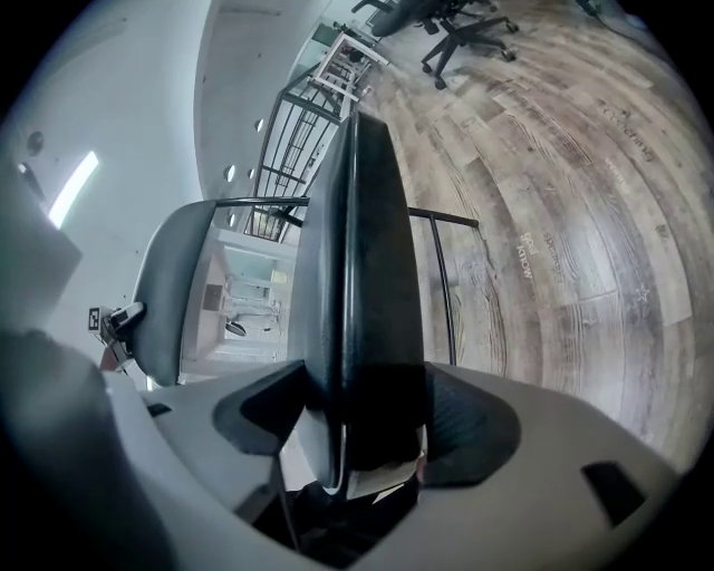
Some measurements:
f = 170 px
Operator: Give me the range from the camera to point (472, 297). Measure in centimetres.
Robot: 41 centimetres.
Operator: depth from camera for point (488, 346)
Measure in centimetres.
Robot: 35 centimetres.
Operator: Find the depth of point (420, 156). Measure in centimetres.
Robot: 66 centimetres.
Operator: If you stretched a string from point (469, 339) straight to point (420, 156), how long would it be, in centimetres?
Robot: 79 centimetres.
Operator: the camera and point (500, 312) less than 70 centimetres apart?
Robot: Yes.
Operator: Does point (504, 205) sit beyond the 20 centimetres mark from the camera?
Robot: Yes.
